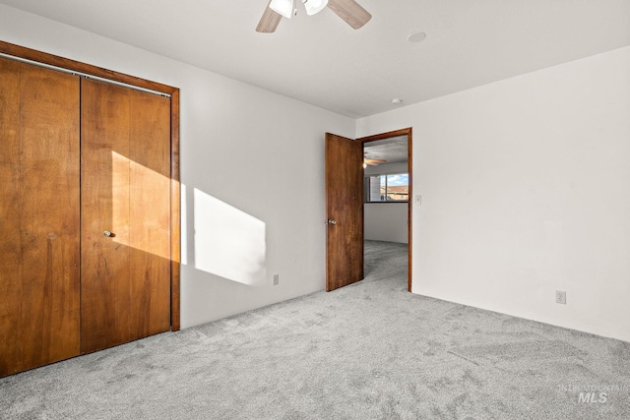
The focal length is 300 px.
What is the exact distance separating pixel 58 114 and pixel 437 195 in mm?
3829

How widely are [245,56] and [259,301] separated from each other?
2557 mm

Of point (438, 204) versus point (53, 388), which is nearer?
point (53, 388)

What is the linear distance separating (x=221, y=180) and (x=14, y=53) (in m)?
1.71

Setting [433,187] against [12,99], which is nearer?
[12,99]

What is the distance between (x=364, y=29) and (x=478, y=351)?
268 cm

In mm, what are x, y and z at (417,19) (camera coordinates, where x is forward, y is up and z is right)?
(2131, 1371, 739)

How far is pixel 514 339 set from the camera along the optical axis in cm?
258

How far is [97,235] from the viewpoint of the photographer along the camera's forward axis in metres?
2.40

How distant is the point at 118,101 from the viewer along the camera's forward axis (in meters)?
2.48

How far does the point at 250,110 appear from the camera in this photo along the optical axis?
3352 millimetres

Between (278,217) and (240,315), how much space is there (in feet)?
3.87

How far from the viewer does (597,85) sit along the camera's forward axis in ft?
8.79

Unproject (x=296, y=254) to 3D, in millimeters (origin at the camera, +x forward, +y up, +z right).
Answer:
(3850, -575, -236)

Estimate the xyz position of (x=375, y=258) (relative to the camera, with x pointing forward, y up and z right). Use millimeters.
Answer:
(6469, -1052, 1320)

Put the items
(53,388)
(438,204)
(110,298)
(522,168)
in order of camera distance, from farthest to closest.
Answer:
(438,204) > (522,168) > (110,298) > (53,388)

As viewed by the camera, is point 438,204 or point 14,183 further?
point 438,204

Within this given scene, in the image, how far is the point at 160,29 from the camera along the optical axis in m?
2.27

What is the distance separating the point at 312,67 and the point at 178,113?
1.35 meters

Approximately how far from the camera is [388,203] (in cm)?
929

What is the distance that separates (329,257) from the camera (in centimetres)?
404

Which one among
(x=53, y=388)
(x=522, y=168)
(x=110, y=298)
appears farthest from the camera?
(x=522, y=168)

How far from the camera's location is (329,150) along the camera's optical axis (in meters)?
4.04
